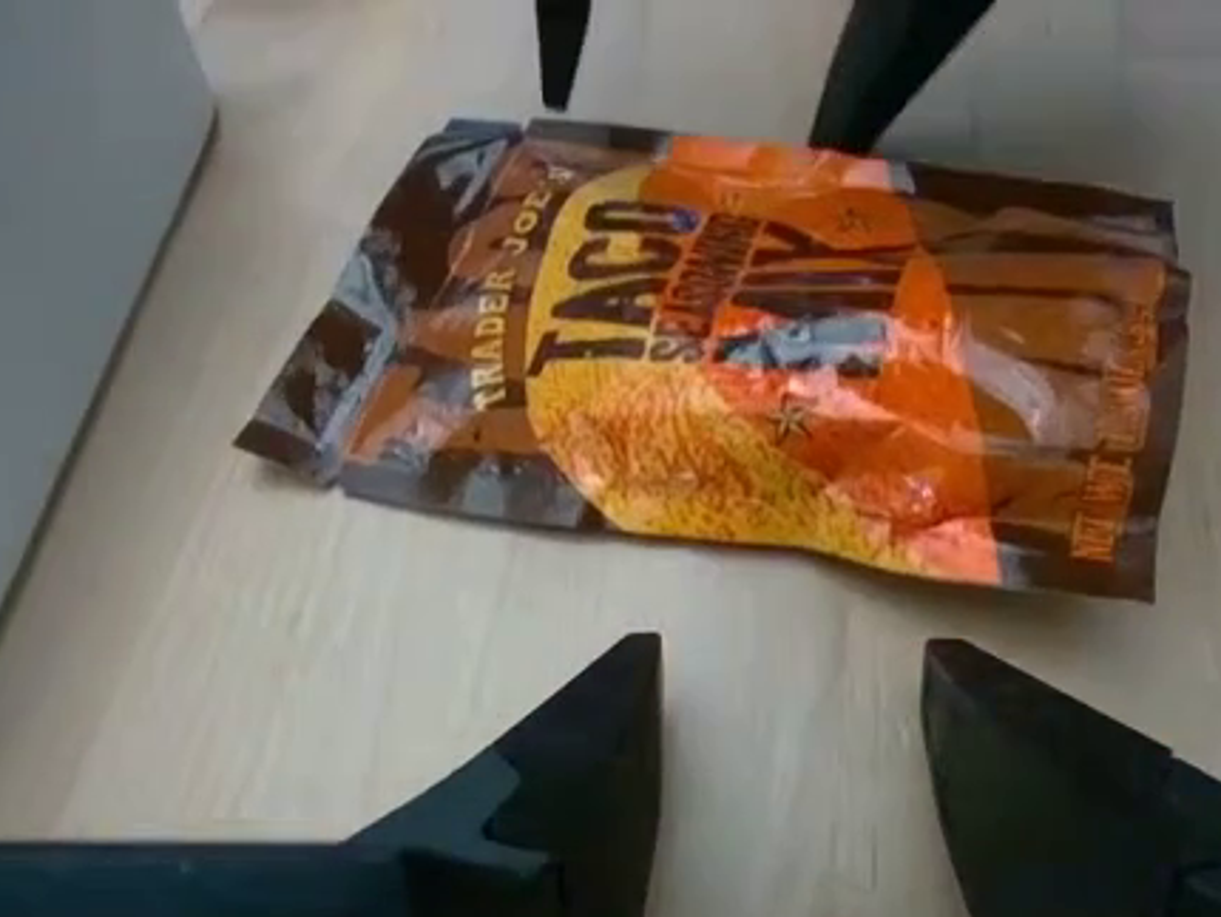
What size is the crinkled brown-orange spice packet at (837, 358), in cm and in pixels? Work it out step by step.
Physical span ~ 12.4 cm
Edge pixels: (336, 292), (1177, 404)
Span in the image = sqrt((1177 - 336)**2 + (404 - 292)**2) = 848 px
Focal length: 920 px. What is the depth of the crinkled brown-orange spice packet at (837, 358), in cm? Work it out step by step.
Distance = focal length * physical span / span in the image = 920 * 12.4 / 848 = 13.5 cm
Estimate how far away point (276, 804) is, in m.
0.111
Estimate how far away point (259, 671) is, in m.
0.120
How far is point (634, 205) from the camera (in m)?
0.143
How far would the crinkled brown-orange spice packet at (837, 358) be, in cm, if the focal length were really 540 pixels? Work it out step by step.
Distance = focal length * physical span / span in the image = 540 * 12.4 / 848 = 7.9 cm
